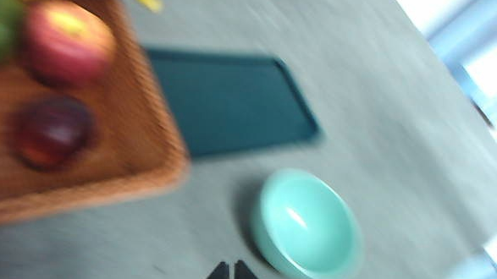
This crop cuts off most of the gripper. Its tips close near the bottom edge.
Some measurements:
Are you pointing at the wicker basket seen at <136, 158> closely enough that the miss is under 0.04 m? no
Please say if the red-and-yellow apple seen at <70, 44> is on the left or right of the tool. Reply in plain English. Relative to the gripper, the red-and-yellow apple seen at <70, 44> is on the left.
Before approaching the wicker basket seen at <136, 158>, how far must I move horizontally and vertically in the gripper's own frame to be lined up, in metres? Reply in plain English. The alignment correction needed for the wicker basket seen at <136, 158> in the gripper's frame is 0.092 m left and 0.037 m down.
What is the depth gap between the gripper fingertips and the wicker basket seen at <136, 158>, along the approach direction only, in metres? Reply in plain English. The forward distance from the fingertips along the approach axis to the wicker basket seen at <136, 158> is 0.244 m.
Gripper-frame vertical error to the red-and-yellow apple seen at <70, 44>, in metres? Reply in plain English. The up/down offset of the red-and-yellow apple seen at <70, 44> from the tool axis, in the gripper's frame, is 0.064 m up.
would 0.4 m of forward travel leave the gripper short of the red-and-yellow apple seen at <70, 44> no
